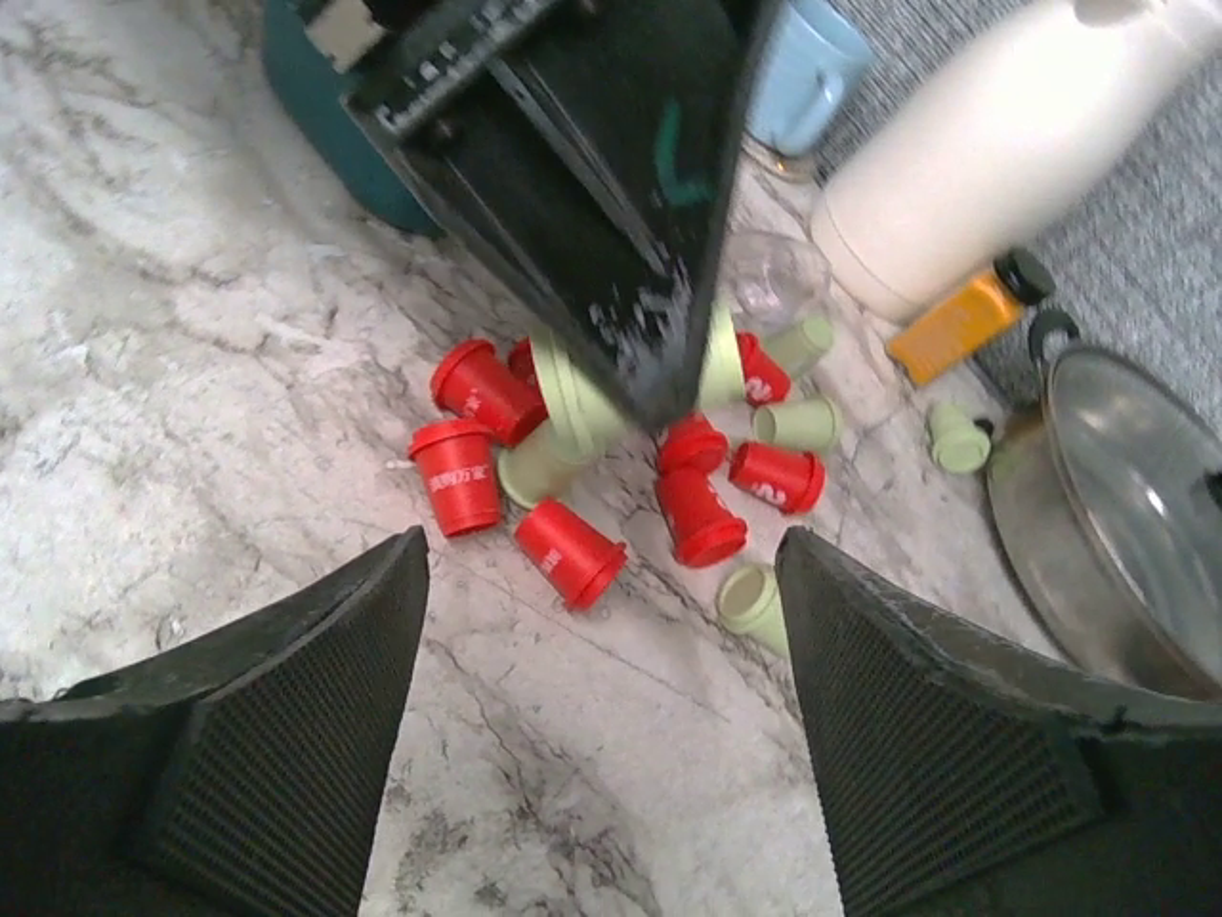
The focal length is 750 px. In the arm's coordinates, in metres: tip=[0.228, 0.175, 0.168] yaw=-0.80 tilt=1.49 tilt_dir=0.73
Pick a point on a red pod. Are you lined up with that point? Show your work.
Red pod: pixel (472, 383)
Where the gripper would land if lowered straight down: (388, 741)
Error right in the picture ≈ 0.002 m
Error up in the picture ≈ 0.139 m
Picture right, in the arm's axes = (cos(yaw), sin(yaw)) = (cos(-0.80), sin(-0.80)) = (0.697, -0.717)
Picture up, in the arm's axes = (-sin(yaw), cos(yaw)) = (0.717, 0.697)
Move = error right × picture right + error up × picture up = 0.002 × (0.697, -0.717) + 0.139 × (0.717, 0.697) = (0.101, 0.095) m
Target = tip + move = (0.228, 0.175) + (0.101, 0.095) = (0.329, 0.270) m
Length of the move = √(0.101² + 0.095²) = 0.139 m
Lined up (within 0.02 m)? 0.139 ≥ 0.02, so no
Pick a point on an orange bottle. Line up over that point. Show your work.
Orange bottle: pixel (995, 297)
Where the gripper would land if lowered straight down: (388, 741)
Error right in the picture ≈ 0.320 m
Error up in the picture ≈ 0.298 m
Picture right, in the arm's axes = (cos(yaw), sin(yaw)) = (cos(-0.80), sin(-0.80)) = (0.697, -0.717)
Picture up, in the arm's axes = (-sin(yaw), cos(yaw)) = (0.717, 0.697)
Move = error right × picture right + error up × picture up = 0.320 × (0.697, -0.717) + 0.298 × (0.717, 0.697) = (0.437, -0.022) m
Target = tip + move = (0.228, 0.175) + (0.437, -0.022) = (0.665, 0.153) m
Length of the move = √(0.437² + (-0.022)²) = 0.438 m
Already lined up (within 0.02 m)? 0.438 ≥ 0.02, so no
